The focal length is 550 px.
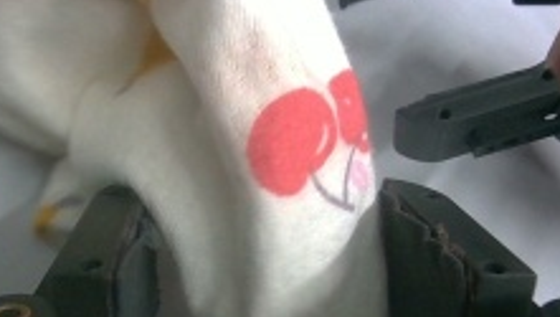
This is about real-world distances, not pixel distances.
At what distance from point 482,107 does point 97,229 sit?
114mm

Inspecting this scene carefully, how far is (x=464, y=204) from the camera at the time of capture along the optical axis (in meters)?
0.23

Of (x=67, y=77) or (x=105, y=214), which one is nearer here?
(x=105, y=214)

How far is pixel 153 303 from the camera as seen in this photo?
8.8 centimetres

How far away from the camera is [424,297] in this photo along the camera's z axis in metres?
0.09

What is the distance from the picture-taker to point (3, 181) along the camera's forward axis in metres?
0.12

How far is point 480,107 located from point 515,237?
0.334 feet

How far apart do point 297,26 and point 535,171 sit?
219 mm

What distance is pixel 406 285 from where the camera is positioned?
90mm

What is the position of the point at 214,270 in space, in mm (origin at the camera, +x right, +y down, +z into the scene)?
(-11, 18, 88)

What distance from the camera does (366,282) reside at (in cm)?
9.3

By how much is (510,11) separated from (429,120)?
22.3 cm

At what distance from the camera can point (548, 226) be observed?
0.26 m

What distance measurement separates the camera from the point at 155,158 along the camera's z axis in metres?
0.09

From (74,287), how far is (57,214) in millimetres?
41

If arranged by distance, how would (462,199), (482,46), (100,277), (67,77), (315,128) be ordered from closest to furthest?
1. (100,277)
2. (315,128)
3. (67,77)
4. (462,199)
5. (482,46)

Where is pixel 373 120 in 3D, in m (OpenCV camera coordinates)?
(0.034, -0.014, 0.214)

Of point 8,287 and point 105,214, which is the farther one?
point 8,287

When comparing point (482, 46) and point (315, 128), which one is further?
point (482, 46)

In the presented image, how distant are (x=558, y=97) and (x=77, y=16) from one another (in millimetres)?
125

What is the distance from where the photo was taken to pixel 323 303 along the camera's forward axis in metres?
0.09

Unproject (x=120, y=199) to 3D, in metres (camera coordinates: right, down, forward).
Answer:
(-0.027, 0.007, 0.091)

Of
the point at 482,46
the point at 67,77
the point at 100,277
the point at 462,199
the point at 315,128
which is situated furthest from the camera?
the point at 482,46
